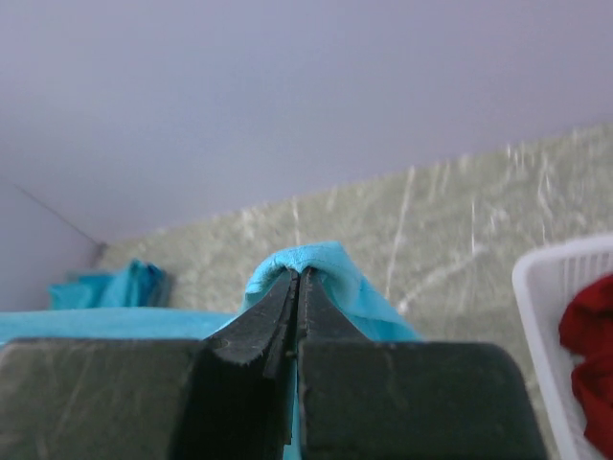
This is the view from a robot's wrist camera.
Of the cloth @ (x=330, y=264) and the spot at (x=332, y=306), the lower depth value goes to the spot at (x=332, y=306).
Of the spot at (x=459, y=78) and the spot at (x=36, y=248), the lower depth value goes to the spot at (x=459, y=78).
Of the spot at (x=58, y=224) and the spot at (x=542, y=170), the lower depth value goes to the spot at (x=542, y=170).
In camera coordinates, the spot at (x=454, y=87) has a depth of 0.564 m.
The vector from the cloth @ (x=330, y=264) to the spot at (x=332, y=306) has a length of 0.042 m.
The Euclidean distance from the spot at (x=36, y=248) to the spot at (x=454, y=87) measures 0.925 m.
